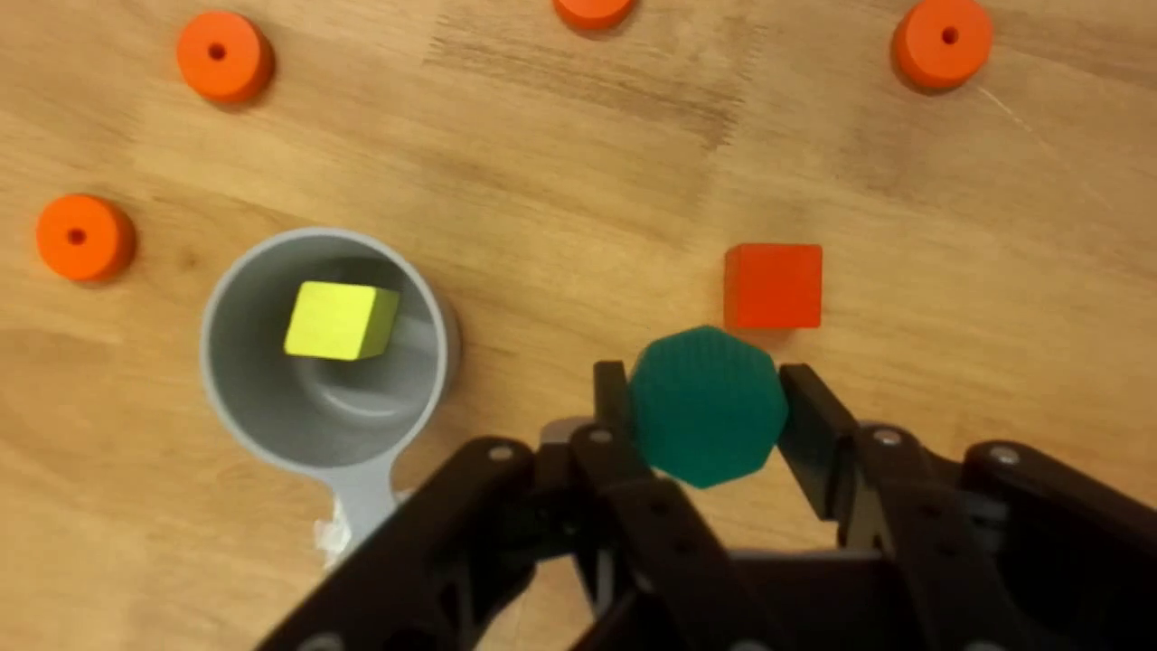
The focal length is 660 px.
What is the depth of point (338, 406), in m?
0.28
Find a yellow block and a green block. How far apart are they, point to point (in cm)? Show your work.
Yellow block: pixel (343, 313), depth: about 24.9 cm
Green block: pixel (709, 400), depth: about 15.9 cm
Gap in the image plane: about 12.2 cm
Depth gap = 24.9 - 15.9 = 9.0 cm
Distance = sqrt(gap in the image plane^2 + depth gap^2) = sqrt(12.2^2 + 9.0^2) = 15.2 cm
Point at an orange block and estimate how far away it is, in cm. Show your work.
Pixel: (773, 278)
Edge pixels: (773, 244), (773, 327)
Size in pixels = 327 - 244 = 83 px
Physical size: about 3.2 cm
Distance = focal length * physical size / size in pixels = 660 * 3.2 / 83 = 25.4 cm
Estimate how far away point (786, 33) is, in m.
0.28
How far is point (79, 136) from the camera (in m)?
0.29
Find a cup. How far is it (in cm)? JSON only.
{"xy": [327, 417], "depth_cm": 27.6}
